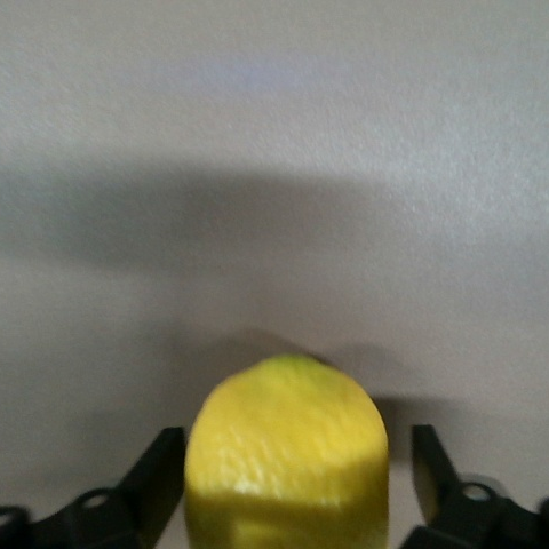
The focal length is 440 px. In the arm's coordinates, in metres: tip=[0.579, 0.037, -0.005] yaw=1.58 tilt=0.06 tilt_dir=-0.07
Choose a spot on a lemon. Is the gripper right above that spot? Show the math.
Lemon: at (285, 456)
Spot straight below the gripper: (299, 437)
Gap right in the picture ≈ 0.000 m
Gap up in the picture ≈ 0.024 m, after correcting for the viewing angle (in raw pixels, the point is below the landing spot)
Picture right, in the arm's axes = (cos(yaw), sin(yaw)) = (cos(1.58), sin(1.58)) = (-0.009, 1.000)
Picture up, in the arm's axes = (-sin(yaw), cos(yaw)) = (-1.000, -0.009)
Move = gap right · picture right + gap up · picture up = 0.000 · (-0.009, 1.000) + 0.024 · (-1.000, -0.009) = (-0.024, 0.000) m
New position = tip + move = (0.579, 0.037) + (-0.024, 0.000) = (0.555, 0.037) m
Distance to move = √((-0.024)² + 0.000²) = 0.024 m
Lined up (within 0.02 m)? 0.024 ≥ 0.02, so no
